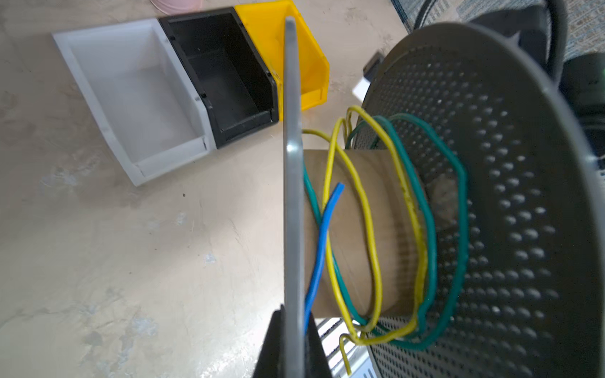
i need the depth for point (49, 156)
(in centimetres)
31.0 centimetres
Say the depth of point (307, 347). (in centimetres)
7.4 centimetres
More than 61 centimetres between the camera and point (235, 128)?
No
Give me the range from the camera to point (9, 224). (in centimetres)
28.0 centimetres
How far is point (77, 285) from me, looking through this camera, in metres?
0.294 metres
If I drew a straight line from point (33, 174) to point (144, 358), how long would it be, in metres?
0.263 metres
